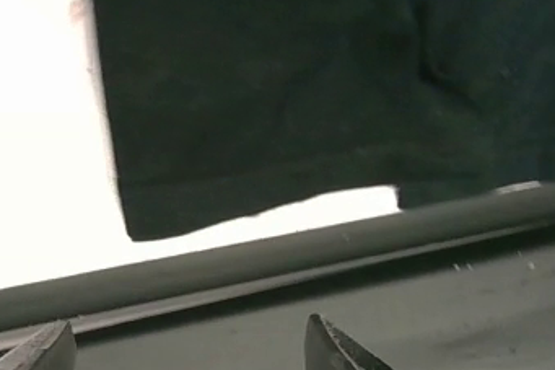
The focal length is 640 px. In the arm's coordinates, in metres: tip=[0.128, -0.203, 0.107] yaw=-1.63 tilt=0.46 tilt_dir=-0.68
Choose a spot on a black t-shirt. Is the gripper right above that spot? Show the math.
Black t-shirt: at (319, 28)
Going straight down, the gripper lands at: (113, 183)
Gap right in the picture ≈ 0.075 m
Gap up in the picture ≈ 0.051 m
Picture right, in the arm's axes = (cos(yaw), sin(yaw)) = (cos(-1.63), sin(-1.63)) = (-0.059, -0.998)
Picture up, in the arm's axes = (-sin(yaw), cos(yaw)) = (0.998, -0.059)
Move = gap right * picture right + gap up * picture up = 0.075 * (-0.059, -0.998) + 0.051 * (0.998, -0.059) = (0.046, -0.078) m
Target = tip + move = (0.128, -0.203) + (0.046, -0.078) = (0.174, -0.281) m
Length of the move = sqrt(0.046^2 + (-0.078)^2) = 0.091 m
Lined up (within 0.02 m)? 0.091 >= 0.02, so no
